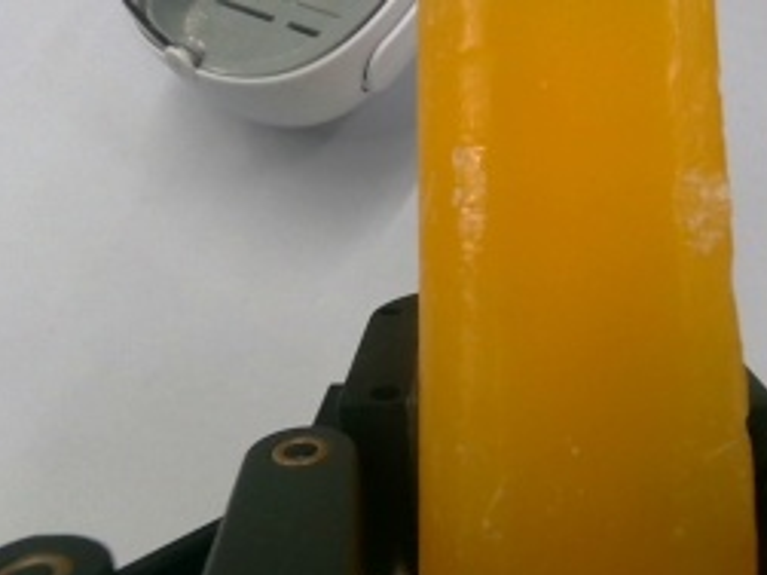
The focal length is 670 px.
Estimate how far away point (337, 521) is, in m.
0.066
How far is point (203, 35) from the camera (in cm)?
18.3
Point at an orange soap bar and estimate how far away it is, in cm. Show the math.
Position in the image: (588, 515)
Edge pixels: (420, 369), (741, 364)
Size in the image = √((741 - 420)² + (369 - 364)²) = 321 px
Physical size ≈ 3.5 cm
Distance = focal length · physical size / size in the image = 670 · 3.5 / 321 = 7.3 cm
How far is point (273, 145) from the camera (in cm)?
22.7
